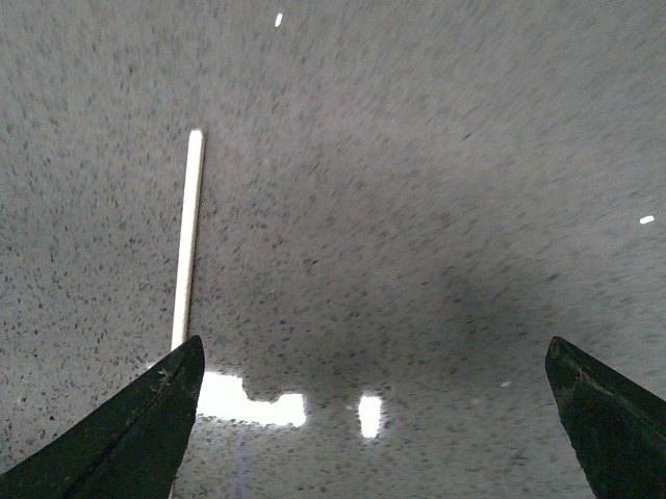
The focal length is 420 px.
Input: Find the distance between pixel x=563, y=220 and the camera. Report lengths in cm. Tell me briefly.
Output: Somewhere near 22.6 centimetres.
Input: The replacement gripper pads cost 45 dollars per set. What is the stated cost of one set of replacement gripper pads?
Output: One set of replacement gripper pads costs 45 dollars.
Input: Can you tell how far pixel x=467, y=252 is from the camera? Report lengths in cm. Tell me briefly.
Output: About 22.2 centimetres from the camera.
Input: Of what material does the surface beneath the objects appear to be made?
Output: The surface appears to be made of polished, speckled stone or a similar composite.
Input: What's the depth of pixel x=44, y=123 in this frame? Report lengths in cm. Tell me briefly.
Output: Looks like 22.5 centimetres.
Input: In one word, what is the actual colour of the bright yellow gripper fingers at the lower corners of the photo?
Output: Black
Input: i need the depth for the chopstick @ x=186, y=239
Report lengths in cm. Answer in a sentence.
Output: The camera is 21.4 centimetres from the chopstick @ x=186, y=239.
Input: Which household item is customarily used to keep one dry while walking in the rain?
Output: An umbrella
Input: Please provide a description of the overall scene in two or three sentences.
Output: A thin, pale stick resembling a chopstick lies on a dark grey, speckled surface, on the left side of the view. Two black, textured gripper fingers extend into the view from the lower corners. Bright patches of reflected light appear on the surface.
